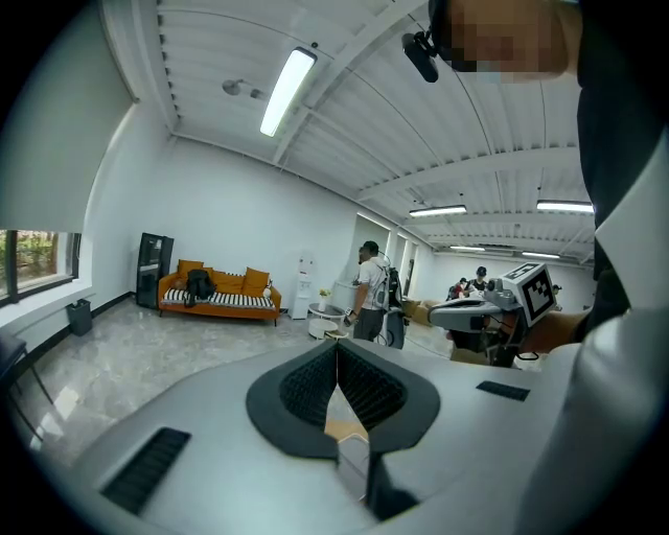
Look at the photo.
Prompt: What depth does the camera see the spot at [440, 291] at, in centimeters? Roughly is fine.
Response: 568cm

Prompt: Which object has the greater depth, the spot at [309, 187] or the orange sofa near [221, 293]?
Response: the spot at [309, 187]

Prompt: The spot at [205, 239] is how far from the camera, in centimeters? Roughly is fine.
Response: 219cm

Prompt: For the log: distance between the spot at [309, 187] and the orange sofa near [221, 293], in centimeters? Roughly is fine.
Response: 263cm

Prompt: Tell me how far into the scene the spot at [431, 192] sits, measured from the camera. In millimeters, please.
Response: 2782mm

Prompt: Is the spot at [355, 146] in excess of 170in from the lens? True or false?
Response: false

